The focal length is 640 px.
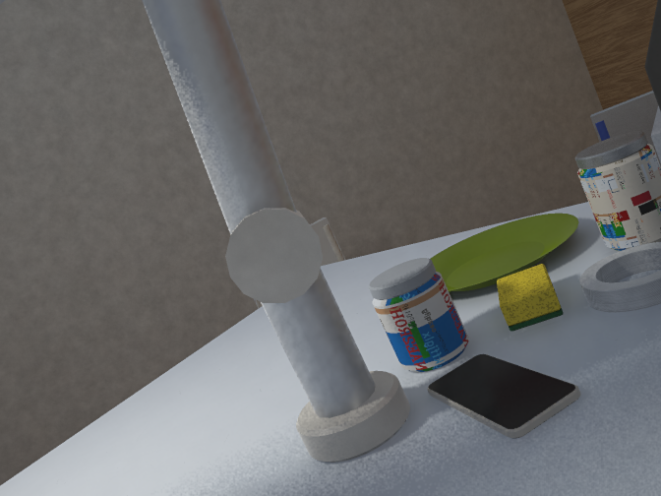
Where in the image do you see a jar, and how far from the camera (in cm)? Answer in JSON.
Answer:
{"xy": [628, 191], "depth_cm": 72.9}

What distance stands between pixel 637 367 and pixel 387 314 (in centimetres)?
24.8

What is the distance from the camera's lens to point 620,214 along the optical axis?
2.434 feet

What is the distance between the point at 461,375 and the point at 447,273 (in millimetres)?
366

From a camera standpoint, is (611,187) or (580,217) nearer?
(611,187)

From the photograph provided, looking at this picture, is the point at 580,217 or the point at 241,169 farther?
the point at 580,217

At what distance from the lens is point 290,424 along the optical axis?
71.2 cm

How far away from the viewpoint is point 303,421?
0.61 meters

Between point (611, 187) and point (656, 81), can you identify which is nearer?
point (656, 81)

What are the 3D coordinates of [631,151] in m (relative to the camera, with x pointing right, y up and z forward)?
(0.338, 0.109, 0.723)

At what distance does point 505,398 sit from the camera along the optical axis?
547mm

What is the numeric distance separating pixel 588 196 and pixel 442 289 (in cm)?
23.6

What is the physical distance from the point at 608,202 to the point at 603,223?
1.28 inches

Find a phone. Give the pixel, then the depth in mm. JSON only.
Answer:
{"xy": [504, 395], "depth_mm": 552}

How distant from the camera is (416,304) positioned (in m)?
0.66

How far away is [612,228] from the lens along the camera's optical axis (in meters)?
0.76

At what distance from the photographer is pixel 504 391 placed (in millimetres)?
559

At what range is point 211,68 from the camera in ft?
1.76

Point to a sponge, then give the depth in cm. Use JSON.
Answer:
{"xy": [527, 297], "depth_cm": 67.4}

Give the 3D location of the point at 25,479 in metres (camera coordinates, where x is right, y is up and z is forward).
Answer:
(-0.454, -0.344, 0.944)
